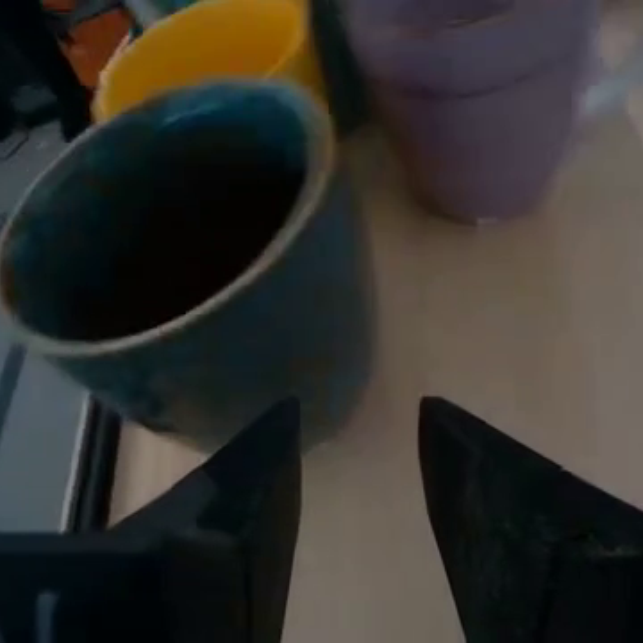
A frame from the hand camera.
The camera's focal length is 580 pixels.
Prompt: Which side of the ribbed lavender mug @ (479,65) would you tap to send it toward the middle of the picture, right or left?
Response: right

Prompt: Swiping on a touchscreen showing this image from the ribbed lavender mug @ (479,65) straight over to the blue mug @ (181,256), would the swipe go right or left?
Response: left

Prompt: For someone facing the lens head-on, which arm, right or left, could reach the blue mug @ (181,256) without crossing their body?
Response: right

